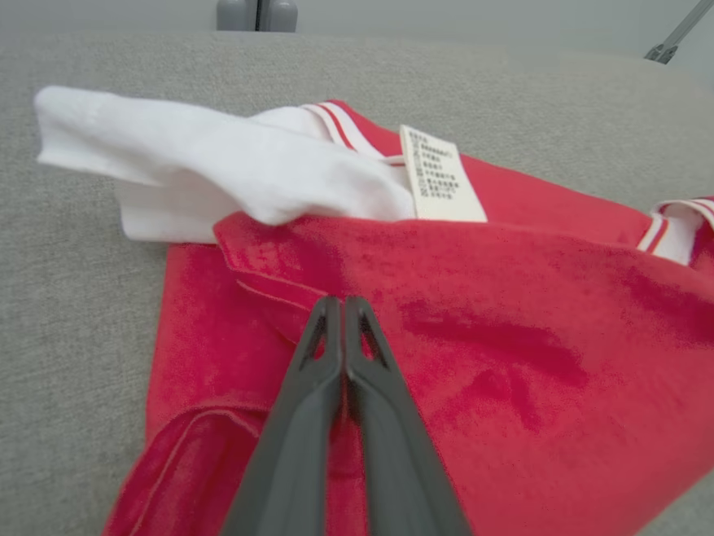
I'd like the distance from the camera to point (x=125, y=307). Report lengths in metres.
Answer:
0.135 m.
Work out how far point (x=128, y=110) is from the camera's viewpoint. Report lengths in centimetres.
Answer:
10.3 cm.
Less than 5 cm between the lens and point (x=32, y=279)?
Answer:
No.
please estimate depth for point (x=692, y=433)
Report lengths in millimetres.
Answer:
158 mm.
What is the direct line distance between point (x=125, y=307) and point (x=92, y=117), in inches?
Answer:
2.5 in.
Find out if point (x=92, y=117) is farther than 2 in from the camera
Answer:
Yes.
